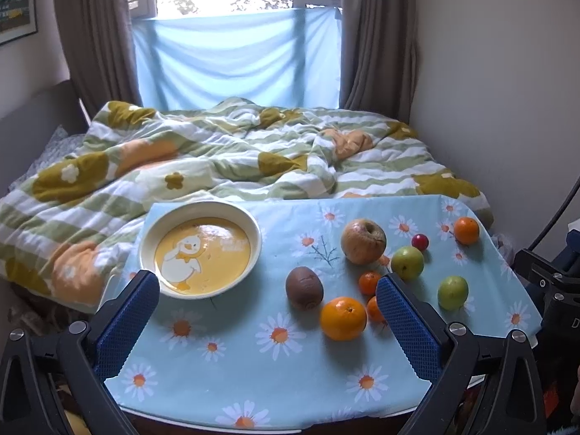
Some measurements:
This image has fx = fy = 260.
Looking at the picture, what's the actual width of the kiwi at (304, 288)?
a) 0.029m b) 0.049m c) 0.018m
b

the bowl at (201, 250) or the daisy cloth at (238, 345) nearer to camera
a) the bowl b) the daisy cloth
b

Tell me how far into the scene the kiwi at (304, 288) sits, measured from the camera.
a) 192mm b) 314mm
b

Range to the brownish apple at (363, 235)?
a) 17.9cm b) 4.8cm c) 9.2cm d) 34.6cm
d

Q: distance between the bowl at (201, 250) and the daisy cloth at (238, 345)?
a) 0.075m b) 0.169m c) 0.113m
b

